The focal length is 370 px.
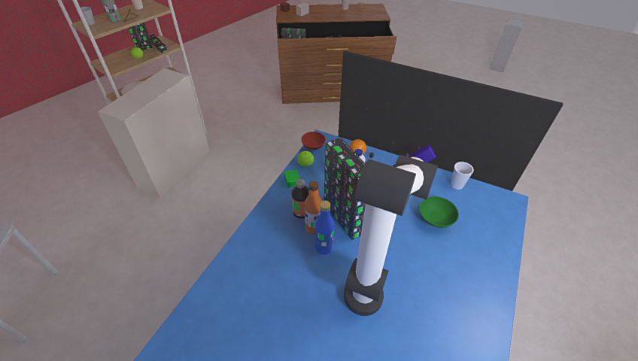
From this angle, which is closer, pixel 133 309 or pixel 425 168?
pixel 425 168

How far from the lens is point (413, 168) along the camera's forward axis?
86.6 cm

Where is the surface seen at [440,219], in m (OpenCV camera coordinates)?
(0.447, 0.143, 1.348)

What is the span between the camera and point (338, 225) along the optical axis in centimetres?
133.0

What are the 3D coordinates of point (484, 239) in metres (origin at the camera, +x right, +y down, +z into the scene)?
(0.583, 0.208, 1.293)

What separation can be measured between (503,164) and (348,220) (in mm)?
955

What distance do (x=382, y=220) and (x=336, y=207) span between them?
520 millimetres

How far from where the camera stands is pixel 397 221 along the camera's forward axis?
134.4 cm

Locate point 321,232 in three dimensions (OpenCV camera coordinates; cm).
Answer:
(0.8, 16.5, 115.4)

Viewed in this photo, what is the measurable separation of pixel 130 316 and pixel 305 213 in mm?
1355

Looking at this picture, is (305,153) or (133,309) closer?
(305,153)

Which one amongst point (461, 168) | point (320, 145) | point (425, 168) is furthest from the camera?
point (320, 145)

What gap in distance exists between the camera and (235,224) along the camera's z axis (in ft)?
7.83

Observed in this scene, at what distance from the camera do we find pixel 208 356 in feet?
3.34

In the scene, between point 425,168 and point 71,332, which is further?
point 71,332

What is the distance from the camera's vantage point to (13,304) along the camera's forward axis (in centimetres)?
199.9

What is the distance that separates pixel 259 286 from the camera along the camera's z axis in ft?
3.81

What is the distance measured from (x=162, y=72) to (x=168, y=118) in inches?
12.72

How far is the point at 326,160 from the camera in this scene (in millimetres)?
1223

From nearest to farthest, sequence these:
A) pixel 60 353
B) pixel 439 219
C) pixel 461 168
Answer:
pixel 439 219
pixel 461 168
pixel 60 353

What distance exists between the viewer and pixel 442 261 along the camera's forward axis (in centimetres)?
123.1

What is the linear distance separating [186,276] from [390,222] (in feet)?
5.52

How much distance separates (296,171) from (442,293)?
27.47 inches
